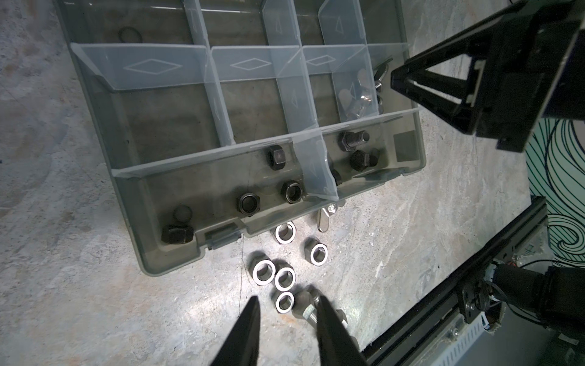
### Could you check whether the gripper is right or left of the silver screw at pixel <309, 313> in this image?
left

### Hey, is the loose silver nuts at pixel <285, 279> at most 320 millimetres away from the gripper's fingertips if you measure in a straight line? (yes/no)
yes

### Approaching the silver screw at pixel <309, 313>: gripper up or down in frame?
down

